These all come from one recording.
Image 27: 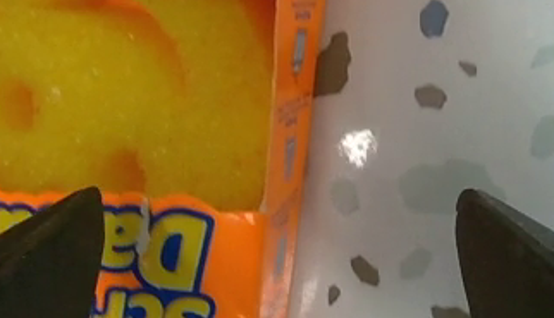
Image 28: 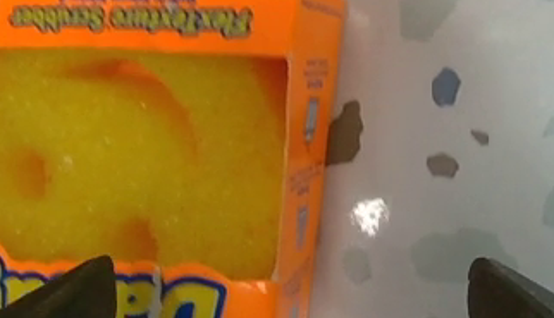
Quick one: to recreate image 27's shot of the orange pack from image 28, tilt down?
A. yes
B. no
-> A.
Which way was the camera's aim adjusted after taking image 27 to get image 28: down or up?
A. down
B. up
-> B.
